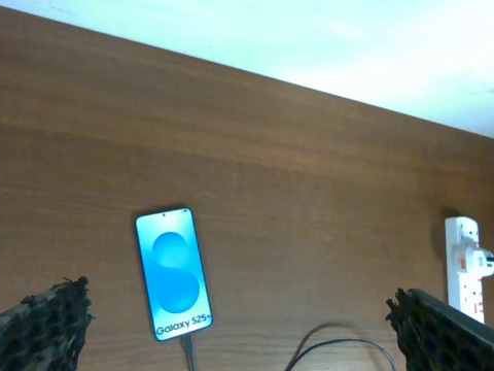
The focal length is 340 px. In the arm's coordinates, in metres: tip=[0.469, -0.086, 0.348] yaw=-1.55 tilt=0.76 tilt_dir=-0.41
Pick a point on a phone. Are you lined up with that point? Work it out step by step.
Phone: pixel (177, 292)
Spot straight below the gripper: (142, 271)
Offset right in the picture ~ 0.045 m
Offset up in the picture ~ -0.026 m
Picture right, in the arm's axes = (cos(yaw), sin(yaw)) = (cos(-1.55), sin(-1.55)) = (0.021, -1.000)
Picture up, in the arm's axes = (-sin(yaw), cos(yaw)) = (1.000, 0.021)
Move = offset right * picture right + offset up * picture up = 0.045 * (0.021, -1.000) + (-0.026) * (1.000, 0.021) = (-0.025, -0.046) m
Goal = tip + move = (0.469, -0.086) + (-0.025, -0.046) = (0.444, -0.132) m
Distance to move = sqrt((-0.025)**2 + (-0.046)**2) = 0.052 m
Lined up (within 0.02 m)? 0.052 >= 0.02, so no
